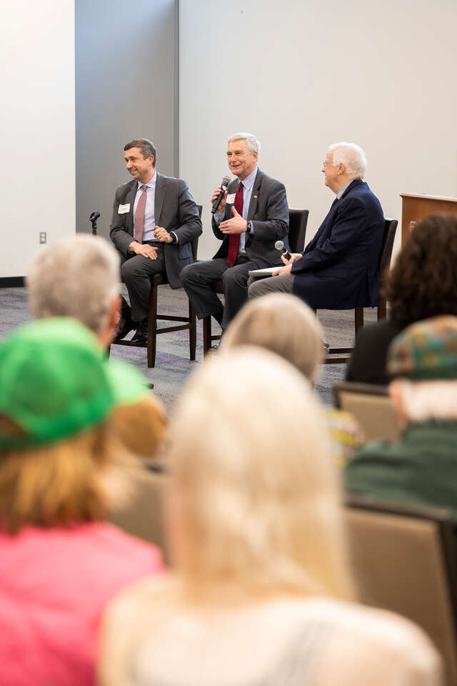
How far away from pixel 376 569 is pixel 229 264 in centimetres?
811

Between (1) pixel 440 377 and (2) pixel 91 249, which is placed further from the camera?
(2) pixel 91 249

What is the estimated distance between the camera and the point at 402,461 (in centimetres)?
250

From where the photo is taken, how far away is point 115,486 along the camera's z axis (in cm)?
183

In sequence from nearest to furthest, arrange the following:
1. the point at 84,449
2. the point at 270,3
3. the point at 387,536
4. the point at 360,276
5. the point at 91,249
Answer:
the point at 84,449, the point at 387,536, the point at 91,249, the point at 360,276, the point at 270,3

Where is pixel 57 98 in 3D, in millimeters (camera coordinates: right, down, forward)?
(-1699, -2429, 16284)

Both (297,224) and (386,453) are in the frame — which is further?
(297,224)

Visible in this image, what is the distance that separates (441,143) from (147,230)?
3814mm

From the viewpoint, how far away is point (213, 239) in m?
18.0

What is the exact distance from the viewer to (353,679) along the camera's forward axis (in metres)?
1.31

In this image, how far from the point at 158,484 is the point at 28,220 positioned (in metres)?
14.0

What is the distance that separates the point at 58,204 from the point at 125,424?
1336 cm

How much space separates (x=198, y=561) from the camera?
1.39m

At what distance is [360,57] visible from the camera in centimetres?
1479

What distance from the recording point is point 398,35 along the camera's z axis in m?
14.2

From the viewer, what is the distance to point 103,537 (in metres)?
1.84

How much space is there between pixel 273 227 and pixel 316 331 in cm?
646

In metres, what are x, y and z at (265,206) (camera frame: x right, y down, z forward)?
(0.24, -0.86, 10.33)

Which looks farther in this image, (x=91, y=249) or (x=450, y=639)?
(x=91, y=249)

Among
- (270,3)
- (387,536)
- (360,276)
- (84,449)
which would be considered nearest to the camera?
(84,449)

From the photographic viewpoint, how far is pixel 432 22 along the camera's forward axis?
13718mm

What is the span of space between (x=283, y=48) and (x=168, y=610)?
15.0m

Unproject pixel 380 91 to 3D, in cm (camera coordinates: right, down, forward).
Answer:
(135, -223, 1454)
